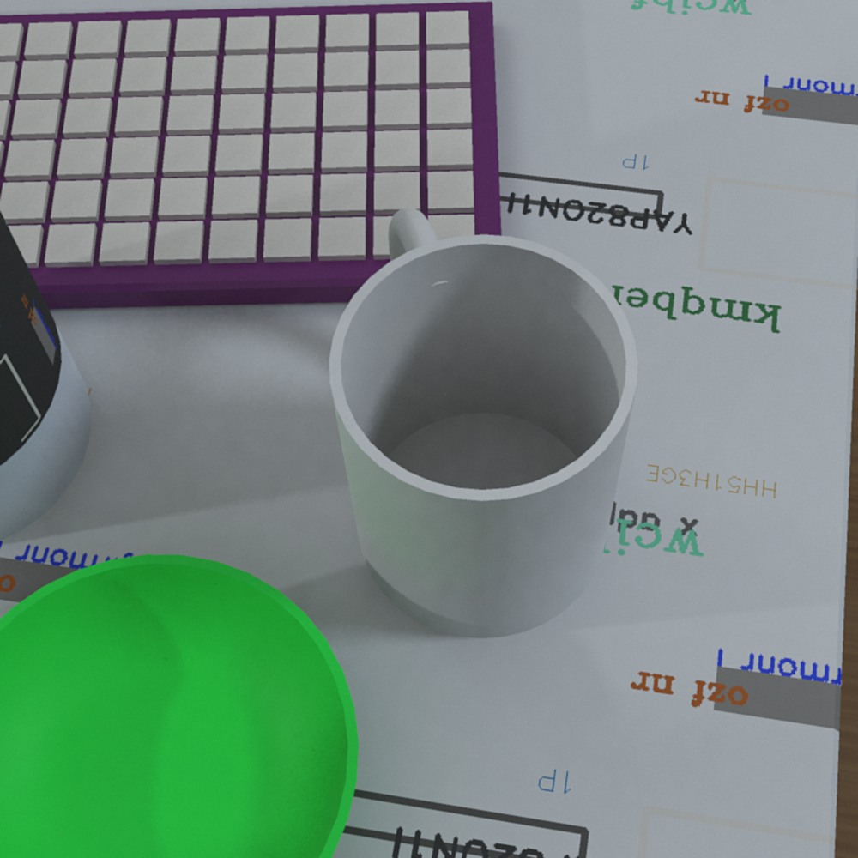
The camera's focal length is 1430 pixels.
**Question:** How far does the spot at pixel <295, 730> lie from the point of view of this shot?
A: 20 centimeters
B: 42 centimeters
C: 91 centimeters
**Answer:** B

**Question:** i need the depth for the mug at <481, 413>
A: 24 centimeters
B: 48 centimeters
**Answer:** B

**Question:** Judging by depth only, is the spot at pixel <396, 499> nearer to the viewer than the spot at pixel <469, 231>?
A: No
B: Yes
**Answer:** B

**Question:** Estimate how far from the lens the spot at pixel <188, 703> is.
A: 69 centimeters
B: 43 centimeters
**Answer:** B

